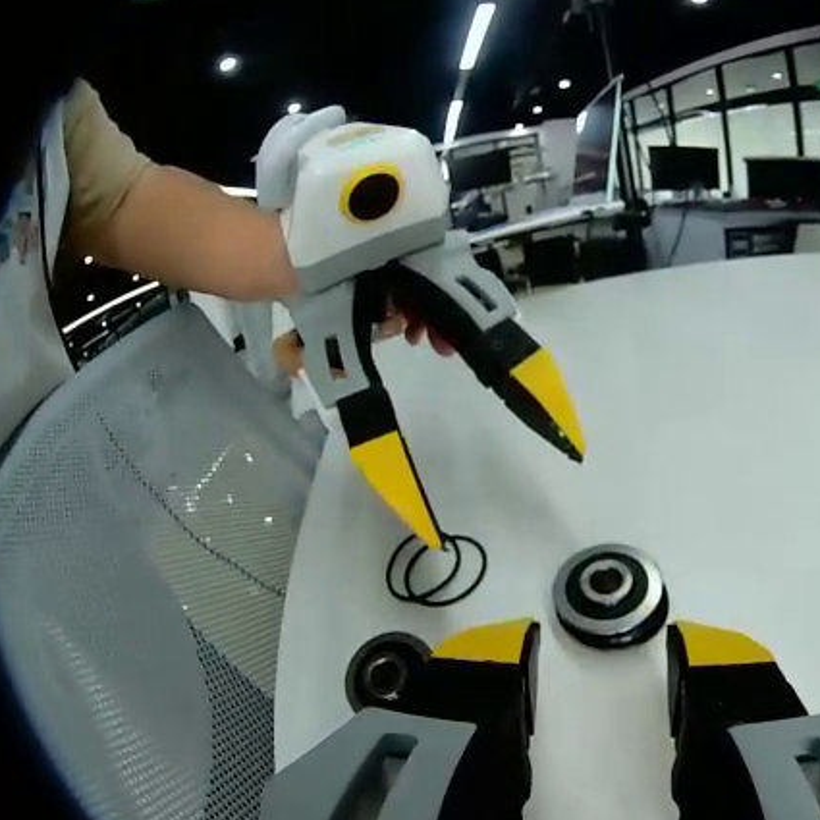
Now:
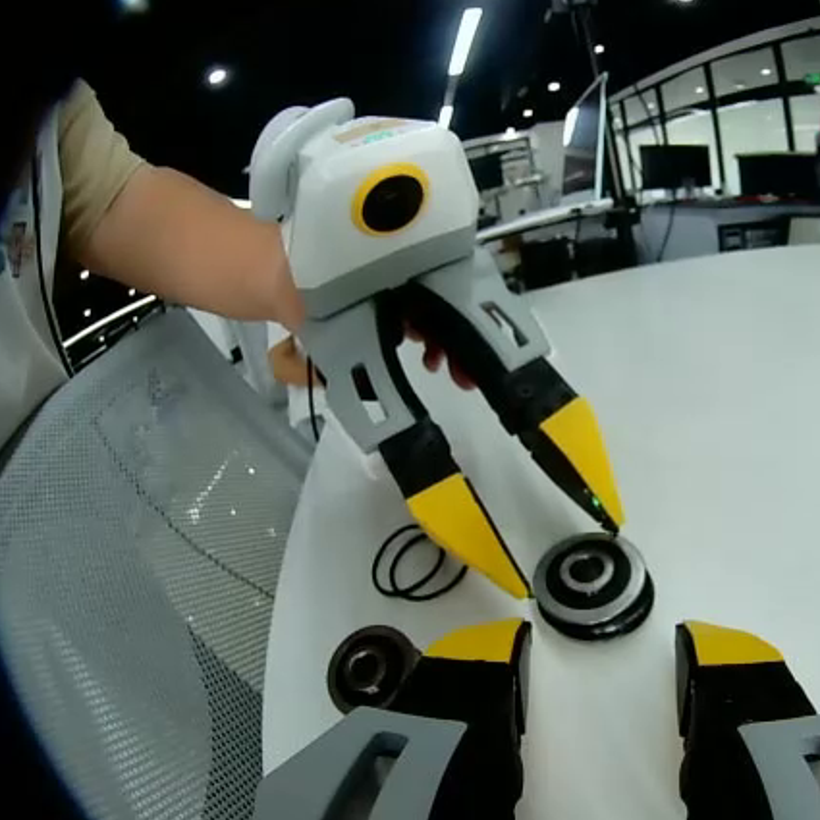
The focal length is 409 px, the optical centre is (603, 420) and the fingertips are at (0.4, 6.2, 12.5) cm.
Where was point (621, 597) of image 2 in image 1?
[639, 608]
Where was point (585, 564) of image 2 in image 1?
[604, 575]
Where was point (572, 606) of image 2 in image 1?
[590, 617]
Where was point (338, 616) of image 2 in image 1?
[351, 618]
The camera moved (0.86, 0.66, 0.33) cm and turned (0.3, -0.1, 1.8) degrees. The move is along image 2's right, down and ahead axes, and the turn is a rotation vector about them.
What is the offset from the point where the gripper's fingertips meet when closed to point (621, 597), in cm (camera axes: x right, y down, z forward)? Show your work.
In image 1: (639, 608)
Lens distortion: too large to triangulate
Depth by eye: about 12.9 cm
Right of the camera: about 0.6 cm
Down from the camera: about 6.0 cm
Offset = (right, down, depth) - fingertips = (0.6, 6.0, 12.9) - (0.4, 6.2, 12.5) = (0.2, -0.2, 0.4) cm
Between the fingers? yes
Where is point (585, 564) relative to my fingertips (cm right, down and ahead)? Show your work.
In image 1: (604, 575)
Lens distortion: small
Without the rotation = (604, 575) rotated by (-0.3, 0.1, -1.8) degrees = (610, 577)
Disparity in x = 610 - 585 = 25 px
Pixels from centre = 610 - 603 = 7 px
Depth = (focal length * move right - pixels from centre * move ahead) / disparity = (409 * 0.86 - 7 * 0.33) / 25 = (351.74 - 2.31) / 25 = 349.43 / 25 = 14.0 cm
Right of the camera: about -0.6 cm
Down from the camera: about 5.2 cm
Offset = (right, down, depth) - fingertips = (-0.6, 5.2, 14.0) - (0.4, 6.2, 12.5) = (-1.0, -1.0, 1.5) cm
Between the fingers? maybe
